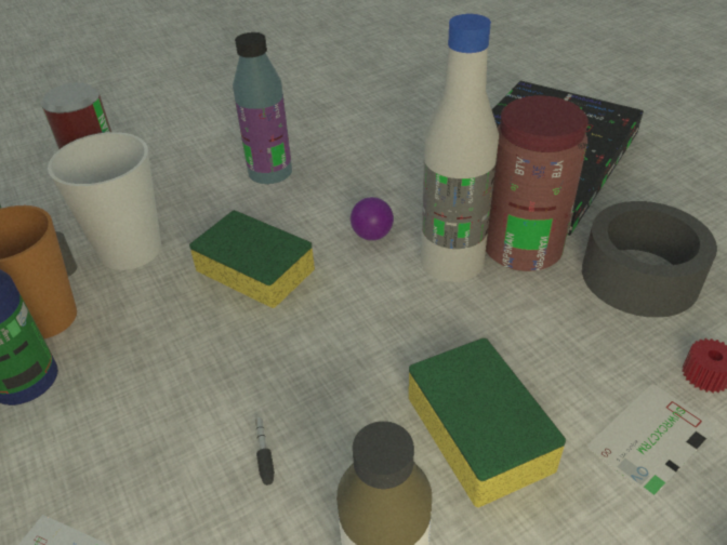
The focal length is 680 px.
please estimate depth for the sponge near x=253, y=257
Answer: approximately 60.6 cm
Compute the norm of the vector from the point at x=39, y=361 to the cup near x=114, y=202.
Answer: approximately 14.8 cm
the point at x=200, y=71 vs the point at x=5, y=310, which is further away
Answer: the point at x=200, y=71
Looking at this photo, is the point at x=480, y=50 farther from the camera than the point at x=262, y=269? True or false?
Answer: false
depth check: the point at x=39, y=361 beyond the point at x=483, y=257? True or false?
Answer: false
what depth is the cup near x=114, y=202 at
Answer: approximately 58.9 cm
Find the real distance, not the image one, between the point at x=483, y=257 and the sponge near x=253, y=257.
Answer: approximately 21.0 cm
